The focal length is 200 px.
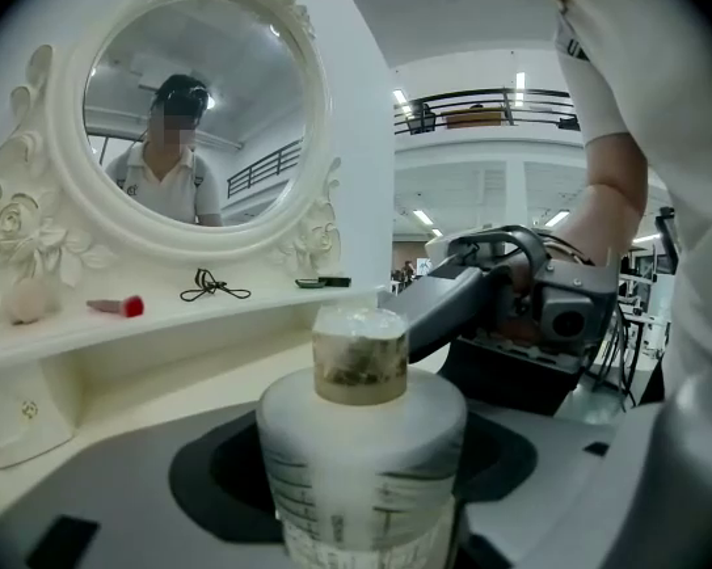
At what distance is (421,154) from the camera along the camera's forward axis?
8.547 ft

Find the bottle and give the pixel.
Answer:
[361,488]

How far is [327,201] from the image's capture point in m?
0.453

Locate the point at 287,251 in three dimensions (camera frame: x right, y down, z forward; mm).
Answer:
(-135, -68, 380)

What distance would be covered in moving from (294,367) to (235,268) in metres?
0.180

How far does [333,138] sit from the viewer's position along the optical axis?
45.2cm

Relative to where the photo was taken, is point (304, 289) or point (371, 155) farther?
point (371, 155)

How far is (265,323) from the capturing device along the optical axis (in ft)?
1.034

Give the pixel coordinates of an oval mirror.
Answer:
[205,109]

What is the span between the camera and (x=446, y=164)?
2.468 metres

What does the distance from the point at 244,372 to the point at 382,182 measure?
83.0 cm

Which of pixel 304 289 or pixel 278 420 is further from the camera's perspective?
pixel 304 289

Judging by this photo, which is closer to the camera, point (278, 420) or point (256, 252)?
point (278, 420)

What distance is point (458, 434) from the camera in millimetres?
64

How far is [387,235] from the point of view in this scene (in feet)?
2.931

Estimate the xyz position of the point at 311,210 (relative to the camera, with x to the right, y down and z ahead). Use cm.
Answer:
(-9.6, -16.2, 41.3)

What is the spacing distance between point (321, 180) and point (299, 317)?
0.317m

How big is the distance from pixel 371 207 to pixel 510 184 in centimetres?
245.2

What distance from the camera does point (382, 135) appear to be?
2.497 ft
